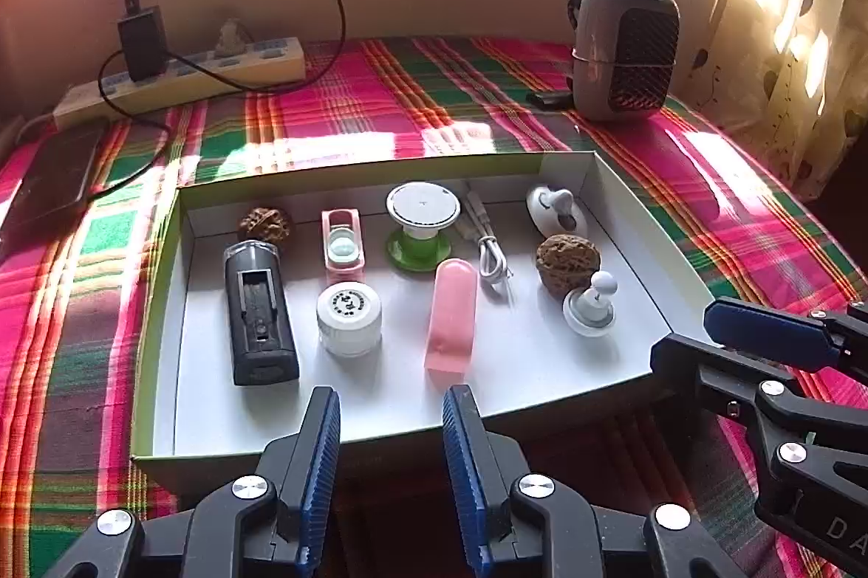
Question: If a push sent the white round jar sliding toward the dark phone, which direction would it head from the camera's viewpoint, right or left?
Answer: Left

Question: If this photo were rotated 180 degrees, which would then sit nearer the top edge, the dark phone or the white round jar?
Answer: The white round jar

Question: If I poke the left side of the white round jar, as seen in the image, does it move closer to the dark phone?
Answer: No

Question: Suppose a haze effect is added that grows stronger toward the top of the picture; which of the power strip or the white round jar looks hazier?
Answer: The power strip

